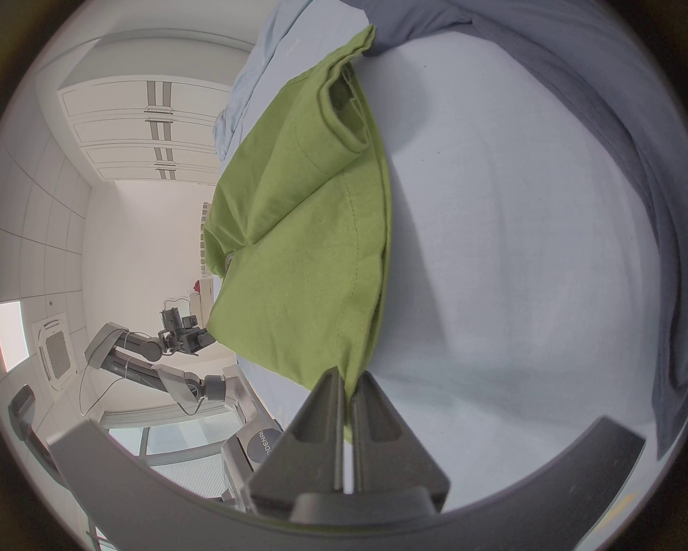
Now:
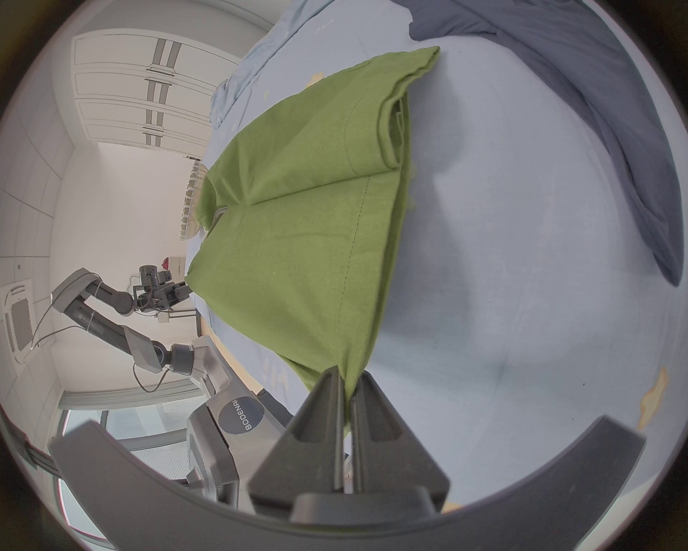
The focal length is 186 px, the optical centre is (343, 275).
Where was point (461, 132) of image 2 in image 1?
[427, 227]
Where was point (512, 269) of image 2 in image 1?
[465, 421]
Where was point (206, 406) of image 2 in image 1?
[237, 437]
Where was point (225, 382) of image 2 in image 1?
[254, 413]
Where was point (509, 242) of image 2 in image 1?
[467, 395]
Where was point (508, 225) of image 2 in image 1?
[470, 377]
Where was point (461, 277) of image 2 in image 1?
[413, 411]
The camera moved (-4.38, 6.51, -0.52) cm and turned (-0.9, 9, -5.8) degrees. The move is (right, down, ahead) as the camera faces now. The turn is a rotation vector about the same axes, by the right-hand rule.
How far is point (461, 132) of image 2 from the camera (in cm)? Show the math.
In image 1: (427, 227)
Lens distortion: too large to triangulate
Depth by eye ≈ 7.9 cm
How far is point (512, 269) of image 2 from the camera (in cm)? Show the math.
In image 1: (465, 421)
Lens distortion: too large to triangulate
Depth by eye ≈ 6.8 cm
